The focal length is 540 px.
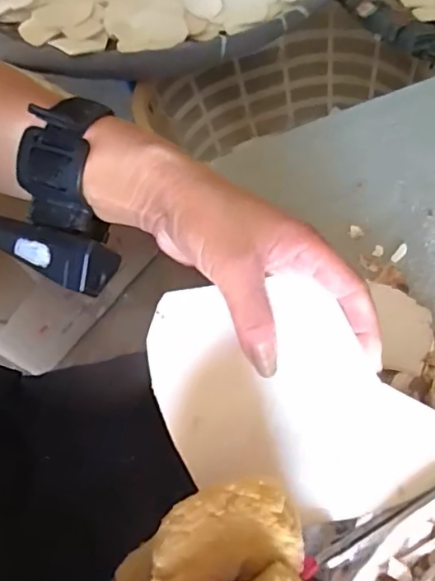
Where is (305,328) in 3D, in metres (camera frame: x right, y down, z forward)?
(0.049, 0.020, 0.289)

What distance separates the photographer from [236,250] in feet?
0.869

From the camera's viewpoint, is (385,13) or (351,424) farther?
(385,13)

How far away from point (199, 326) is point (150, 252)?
2.764 feet

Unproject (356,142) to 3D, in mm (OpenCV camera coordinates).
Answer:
(128, -136, 470)

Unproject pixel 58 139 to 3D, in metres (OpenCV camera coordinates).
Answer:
(-0.081, -0.079, 0.289)

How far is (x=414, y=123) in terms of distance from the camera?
45.6 cm

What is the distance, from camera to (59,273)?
0.314 metres

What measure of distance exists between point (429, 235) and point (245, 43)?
718 millimetres

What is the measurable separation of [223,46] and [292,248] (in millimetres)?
822

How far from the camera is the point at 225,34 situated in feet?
3.249

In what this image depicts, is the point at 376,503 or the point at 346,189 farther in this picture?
the point at 346,189

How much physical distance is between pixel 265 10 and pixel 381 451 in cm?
100.5

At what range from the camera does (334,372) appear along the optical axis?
283 millimetres

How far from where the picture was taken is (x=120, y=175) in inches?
11.37

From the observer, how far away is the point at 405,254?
400 mm

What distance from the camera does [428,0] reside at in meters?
0.945

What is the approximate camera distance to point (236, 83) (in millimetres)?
1190

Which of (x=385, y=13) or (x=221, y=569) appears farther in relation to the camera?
(x=385, y=13)

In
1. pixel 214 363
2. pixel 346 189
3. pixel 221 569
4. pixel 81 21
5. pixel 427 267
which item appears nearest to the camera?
pixel 221 569

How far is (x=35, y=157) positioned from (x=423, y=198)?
0.294 metres

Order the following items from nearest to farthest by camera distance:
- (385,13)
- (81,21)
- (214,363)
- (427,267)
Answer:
(214,363) → (427,267) → (385,13) → (81,21)

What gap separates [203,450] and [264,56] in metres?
1.057
